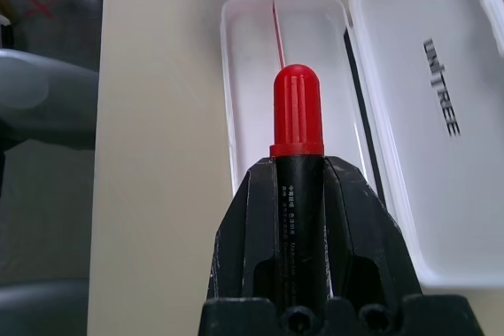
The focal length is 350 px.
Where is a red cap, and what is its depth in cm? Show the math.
Position in the image: (298, 136)
Opposite edges: (275, 110), (320, 110)
Span in pixels = 320 - 275 = 45 px
True span: about 1.6 cm
Depth = focal length * true span / span in pixels = 350 * 1.6 / 45 = 12.4 cm
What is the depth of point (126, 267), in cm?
19.0
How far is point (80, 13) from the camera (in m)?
1.096
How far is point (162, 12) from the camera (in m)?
0.247
